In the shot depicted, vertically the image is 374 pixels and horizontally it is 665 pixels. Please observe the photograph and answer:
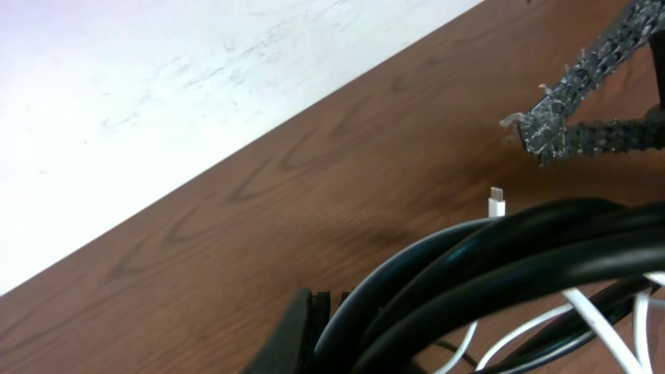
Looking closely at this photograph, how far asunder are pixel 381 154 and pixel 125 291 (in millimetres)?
411

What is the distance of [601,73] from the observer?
11.8cm

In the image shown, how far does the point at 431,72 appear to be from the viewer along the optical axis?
0.600m

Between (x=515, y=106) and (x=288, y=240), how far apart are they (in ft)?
1.250

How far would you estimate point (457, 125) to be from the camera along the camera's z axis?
499mm

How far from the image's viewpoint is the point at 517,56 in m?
0.566

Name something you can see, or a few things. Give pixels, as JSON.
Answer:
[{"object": "black cords", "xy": [488, 275]}, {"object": "small white plug", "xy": [497, 203]}]

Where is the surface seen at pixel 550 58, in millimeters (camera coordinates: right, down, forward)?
(350, -209, 543)

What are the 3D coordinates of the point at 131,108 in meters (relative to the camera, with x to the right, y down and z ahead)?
(-0.287, -0.112, 0.473)

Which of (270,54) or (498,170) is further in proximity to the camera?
(270,54)

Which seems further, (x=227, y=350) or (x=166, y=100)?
(x=166, y=100)

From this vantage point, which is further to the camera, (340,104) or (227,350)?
(340,104)

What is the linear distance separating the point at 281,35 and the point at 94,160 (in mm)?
334

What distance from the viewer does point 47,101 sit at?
421 mm

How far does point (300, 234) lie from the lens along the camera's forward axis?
1.469 ft

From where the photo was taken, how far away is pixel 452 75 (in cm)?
57.9

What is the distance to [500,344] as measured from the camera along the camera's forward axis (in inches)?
11.87

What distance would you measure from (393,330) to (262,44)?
531 millimetres
